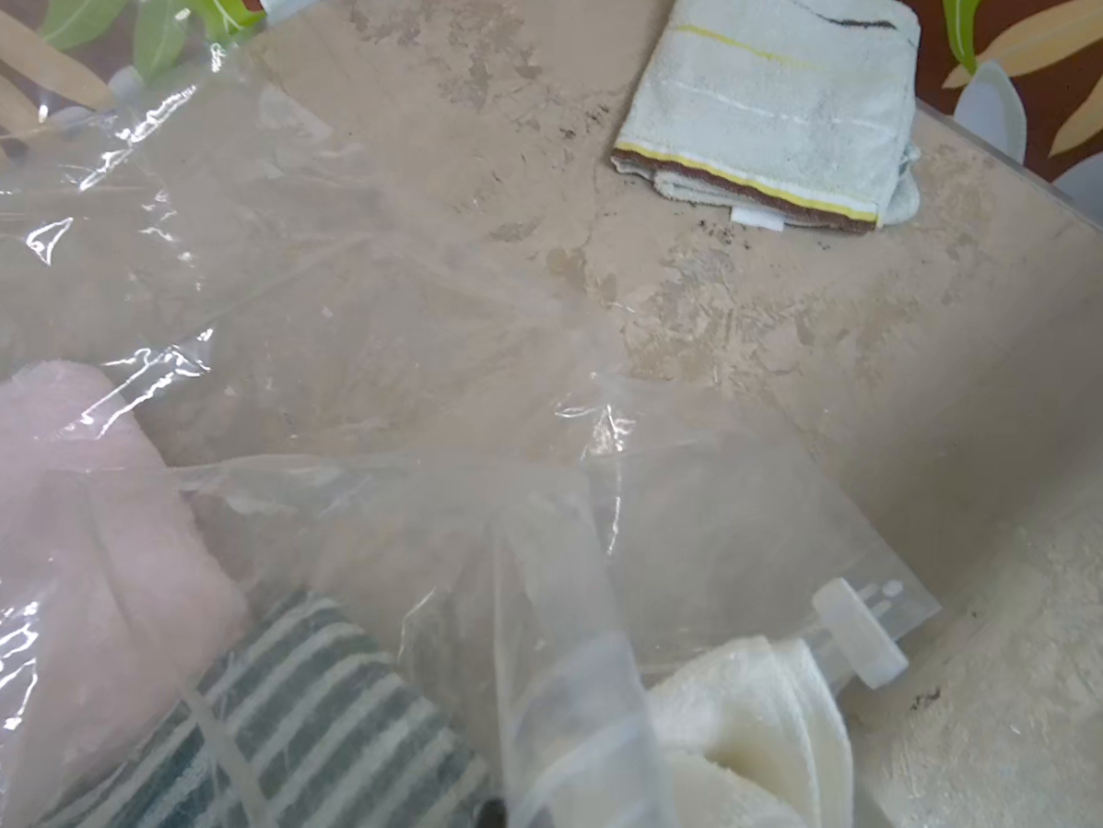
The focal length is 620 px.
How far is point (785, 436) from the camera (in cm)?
34.9
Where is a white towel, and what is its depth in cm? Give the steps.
Position in the image: (768, 118)
Opposite edges: (656, 50), (913, 147)
Apparent size = √((913 - 656)² + (147 - 50)²) = 275 px
Real size ≈ 17.9 cm
Distance = focal length × real size / apparent size = 620 × 17.9 / 275 = 40.4 cm
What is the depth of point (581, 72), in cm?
45.6
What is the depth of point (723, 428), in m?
0.35
